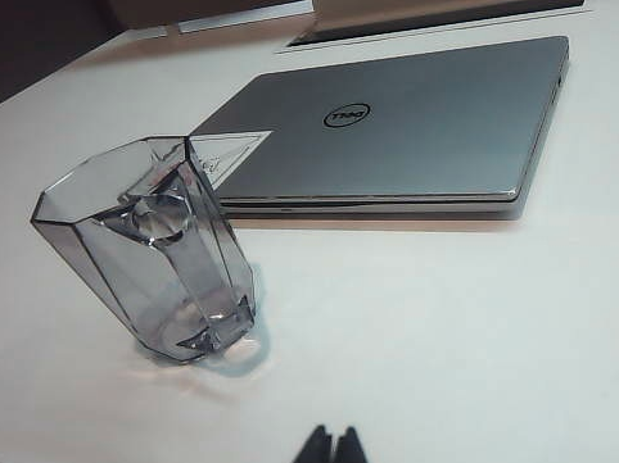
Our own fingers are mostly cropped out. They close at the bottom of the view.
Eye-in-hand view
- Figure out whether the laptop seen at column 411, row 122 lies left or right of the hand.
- Right.
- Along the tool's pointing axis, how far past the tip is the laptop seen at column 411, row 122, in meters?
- 0.345 m.
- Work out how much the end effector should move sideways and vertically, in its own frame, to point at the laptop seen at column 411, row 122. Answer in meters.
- Right by 0.017 m; down by 0.080 m.
